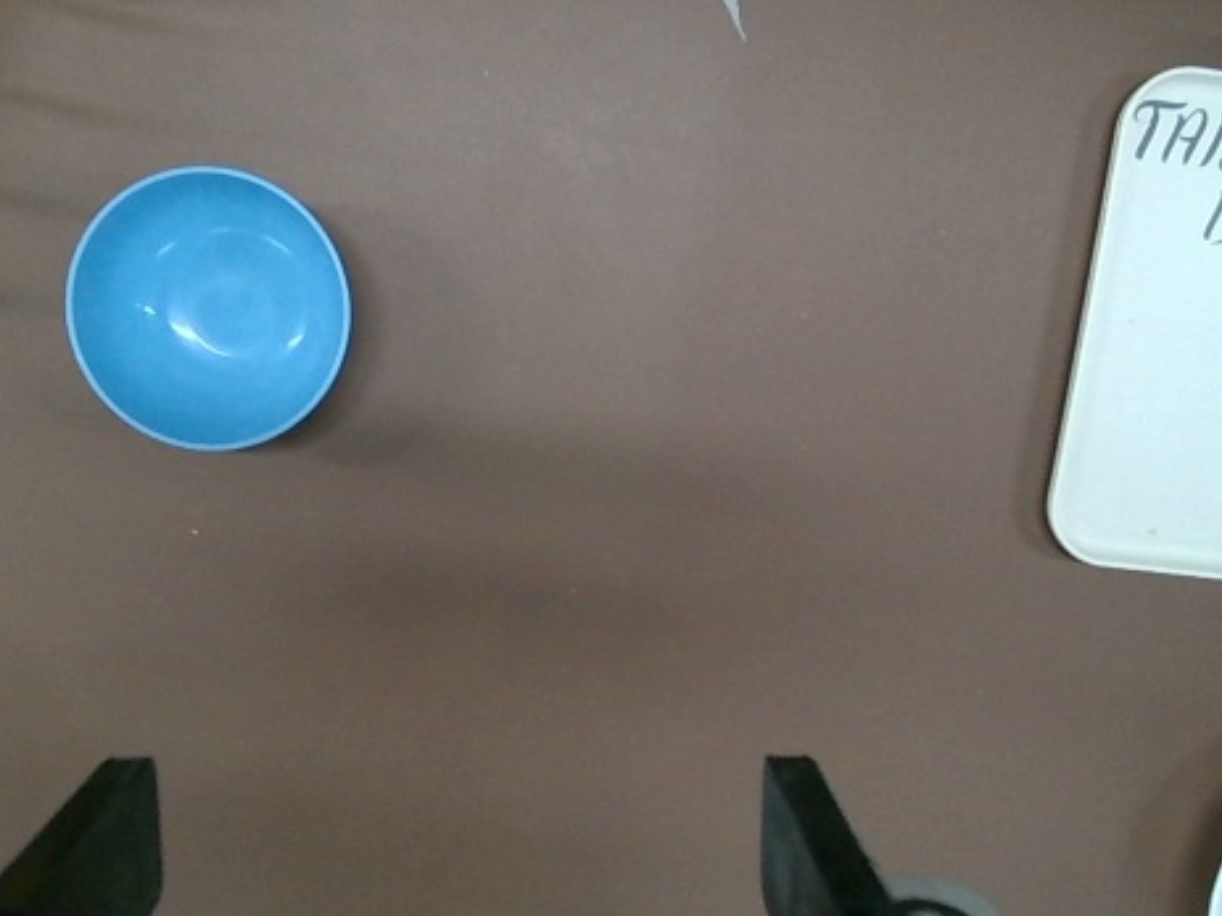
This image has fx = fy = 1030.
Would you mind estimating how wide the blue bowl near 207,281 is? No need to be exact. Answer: 14 cm
